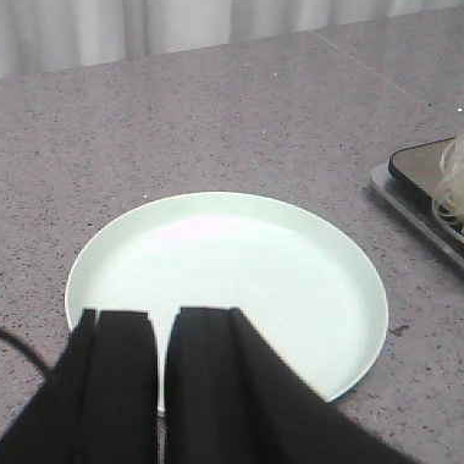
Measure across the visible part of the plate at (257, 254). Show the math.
Actual size ≈ 18.3 cm
Edge pixels: (71, 269), (388, 311)
Size in pixels = sqrt((388 - 71)^2 + (311 - 269)^2) = 320 px
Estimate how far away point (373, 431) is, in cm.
29.3
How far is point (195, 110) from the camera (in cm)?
56.4
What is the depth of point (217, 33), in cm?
68.4
